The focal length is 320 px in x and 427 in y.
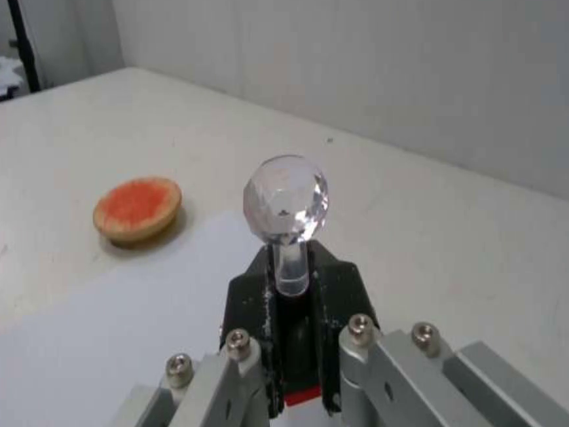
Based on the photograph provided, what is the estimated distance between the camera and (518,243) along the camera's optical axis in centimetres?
25.7

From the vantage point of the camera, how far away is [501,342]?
0.195 metres

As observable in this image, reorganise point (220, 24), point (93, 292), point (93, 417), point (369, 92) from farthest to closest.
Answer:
point (220, 24)
point (369, 92)
point (93, 292)
point (93, 417)

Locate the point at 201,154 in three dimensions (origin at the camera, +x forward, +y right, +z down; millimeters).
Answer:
(364, -95, -51)

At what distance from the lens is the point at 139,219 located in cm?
24.9

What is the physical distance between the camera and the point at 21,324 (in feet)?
0.633

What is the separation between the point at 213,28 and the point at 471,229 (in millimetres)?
395

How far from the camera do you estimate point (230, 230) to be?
26.6 centimetres

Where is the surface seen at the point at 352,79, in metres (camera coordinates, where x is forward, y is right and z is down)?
(0.359, 0.076, -0.112)

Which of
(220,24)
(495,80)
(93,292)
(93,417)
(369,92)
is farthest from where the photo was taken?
(220,24)

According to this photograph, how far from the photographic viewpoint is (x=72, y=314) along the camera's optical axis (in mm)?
200

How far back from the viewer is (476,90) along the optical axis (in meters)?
0.287

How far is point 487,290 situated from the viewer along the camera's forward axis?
0.224 m

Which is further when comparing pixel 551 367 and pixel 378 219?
pixel 378 219

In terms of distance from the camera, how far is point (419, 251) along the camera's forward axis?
252 mm

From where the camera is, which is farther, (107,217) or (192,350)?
(107,217)

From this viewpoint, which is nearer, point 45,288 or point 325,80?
point 45,288

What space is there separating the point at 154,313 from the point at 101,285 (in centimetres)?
4.8

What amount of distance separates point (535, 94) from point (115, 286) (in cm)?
34.2

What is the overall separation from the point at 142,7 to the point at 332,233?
20.61 inches

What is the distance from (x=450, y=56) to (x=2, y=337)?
0.375 m

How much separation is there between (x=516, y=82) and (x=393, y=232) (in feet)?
0.450

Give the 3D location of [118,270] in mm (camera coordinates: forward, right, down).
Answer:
(227, -122, 31)
